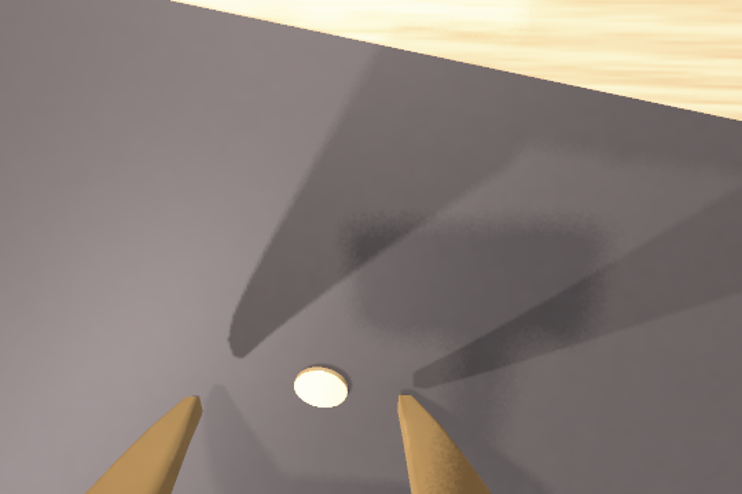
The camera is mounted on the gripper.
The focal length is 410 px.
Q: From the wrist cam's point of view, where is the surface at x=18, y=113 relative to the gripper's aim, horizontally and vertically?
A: Left 66 millimetres, up 87 millimetres.
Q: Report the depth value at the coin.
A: 135 millimetres.
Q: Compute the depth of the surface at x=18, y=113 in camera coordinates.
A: 99 millimetres.
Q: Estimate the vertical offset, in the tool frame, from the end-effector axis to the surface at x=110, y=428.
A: Down 40 millimetres.
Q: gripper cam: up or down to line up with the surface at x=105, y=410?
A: Down.
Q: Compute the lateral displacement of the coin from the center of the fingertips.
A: Right 6 millimetres.
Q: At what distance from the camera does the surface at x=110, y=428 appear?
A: 168 millimetres.
